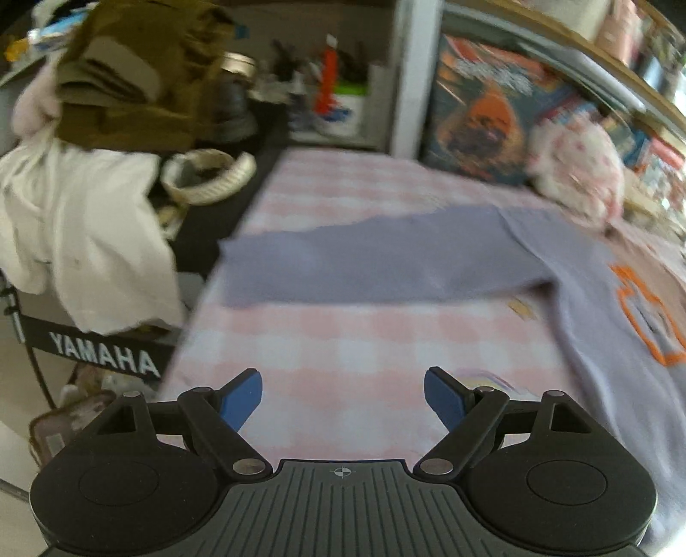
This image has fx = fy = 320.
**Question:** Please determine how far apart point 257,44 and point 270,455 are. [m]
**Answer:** A straight line from point 257,44 to point 270,455 would be 0.802 m long.

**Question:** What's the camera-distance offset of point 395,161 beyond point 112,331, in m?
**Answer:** Relative to the camera, point 395,161 is deeper than point 112,331 by 0.187 m.

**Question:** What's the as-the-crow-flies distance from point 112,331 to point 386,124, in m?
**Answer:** The Euclidean distance from point 112,331 to point 386,124 measures 0.533 m.

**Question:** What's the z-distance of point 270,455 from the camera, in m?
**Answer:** The distance between the camera and point 270,455 comes out to 0.152 m.

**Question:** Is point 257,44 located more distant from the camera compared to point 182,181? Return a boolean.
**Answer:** True

